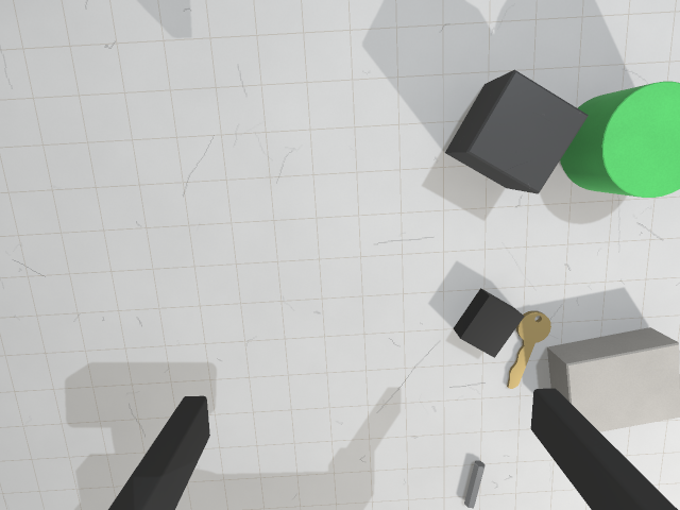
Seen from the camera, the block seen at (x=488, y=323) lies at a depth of 9 in.
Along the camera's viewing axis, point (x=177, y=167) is 9 in out.
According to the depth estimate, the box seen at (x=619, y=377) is 9 in from the camera.
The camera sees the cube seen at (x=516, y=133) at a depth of 7 in.
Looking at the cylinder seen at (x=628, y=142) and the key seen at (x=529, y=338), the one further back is the key.
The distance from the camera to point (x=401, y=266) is 10 in.
